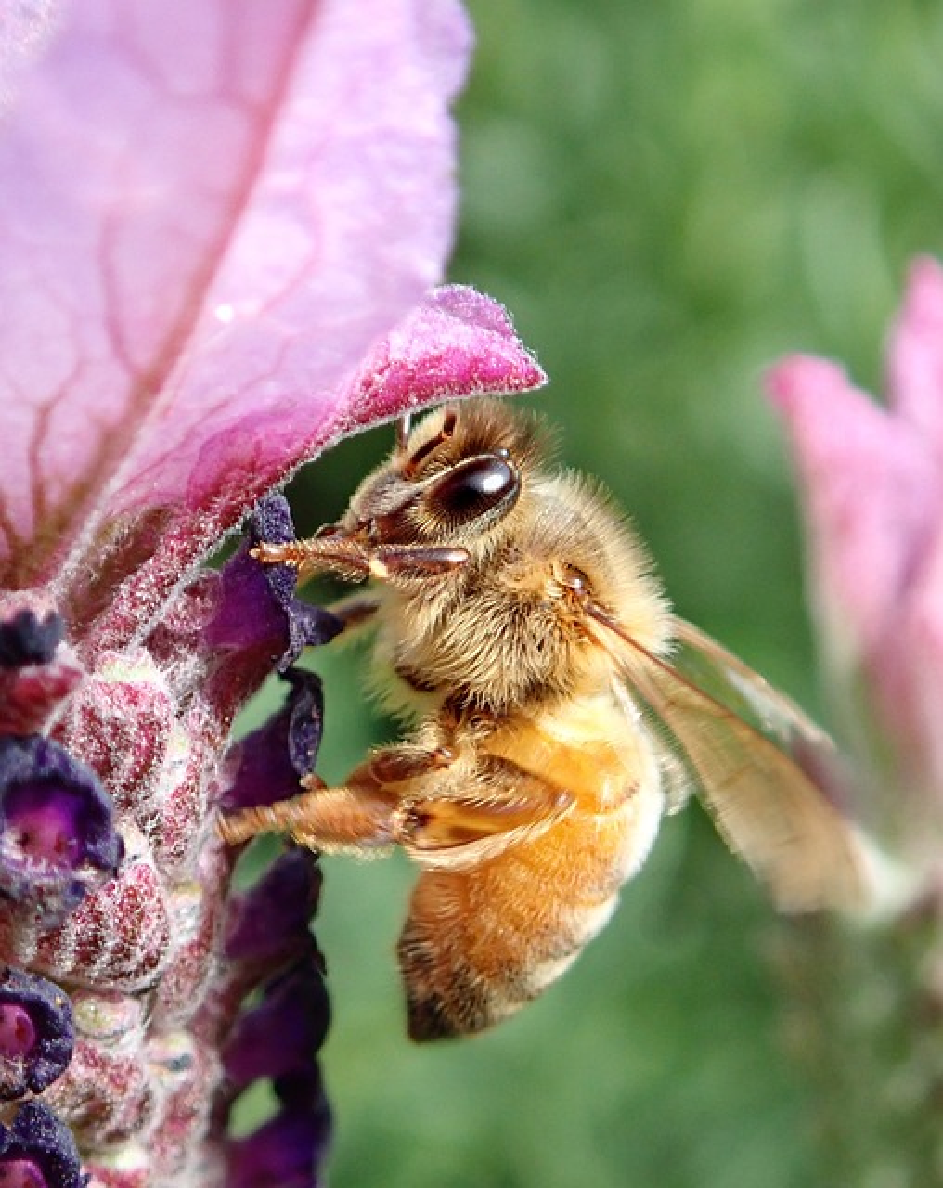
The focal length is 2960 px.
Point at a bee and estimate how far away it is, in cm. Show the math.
Position in the image: (539, 717)
Endpoints: (400, 427), (617, 895)
Apparent span = sqrt((617 - 400)^2 + (895 - 427)^2) = 516 px
True span ≈ 1.1 cm
Distance from the camera = focal length * true span / apparent span = 2960 * 1.1 / 516 = 6.3 cm
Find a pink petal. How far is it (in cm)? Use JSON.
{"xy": [372, 394], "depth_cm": 5.1}
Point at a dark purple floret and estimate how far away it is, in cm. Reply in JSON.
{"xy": [268, 596], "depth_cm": 5.3}
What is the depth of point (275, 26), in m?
0.04
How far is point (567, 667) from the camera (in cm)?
6.1
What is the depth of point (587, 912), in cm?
6.3
